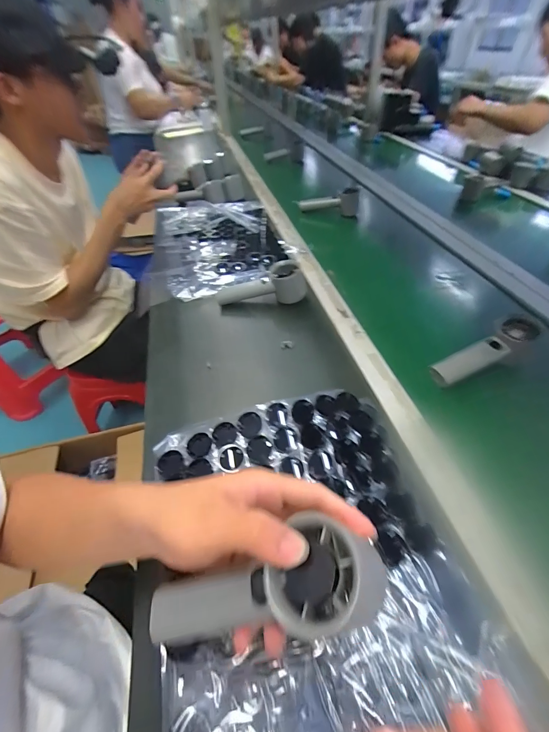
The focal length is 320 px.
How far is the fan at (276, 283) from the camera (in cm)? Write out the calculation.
Edges: (219, 305), (298, 265)
Physical size ≈ 15.7 cm
Size in the image = √((298 − 219)² + (305 − 265)²) = 89 px
Depth = focal length × physical size ÷ size in the image = 320 × 15.7 ÷ 89 = 56.4 cm
